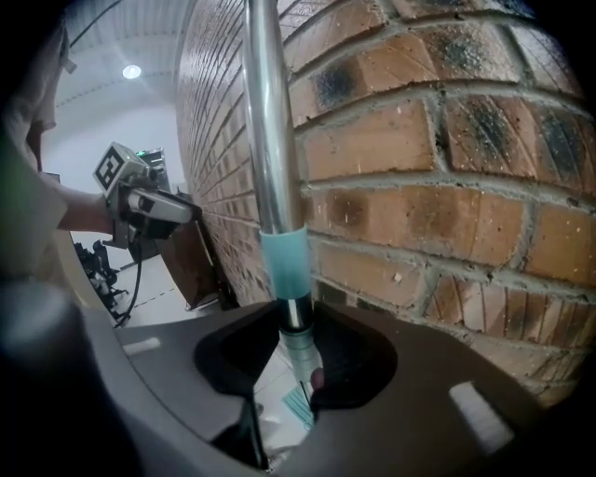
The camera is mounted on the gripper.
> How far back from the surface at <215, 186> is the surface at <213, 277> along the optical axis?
about 85.5 cm
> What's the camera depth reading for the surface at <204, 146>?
about 45.9 cm
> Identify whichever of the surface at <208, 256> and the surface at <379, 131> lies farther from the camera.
the surface at <208, 256>
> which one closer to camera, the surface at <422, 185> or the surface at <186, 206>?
the surface at <422, 185>
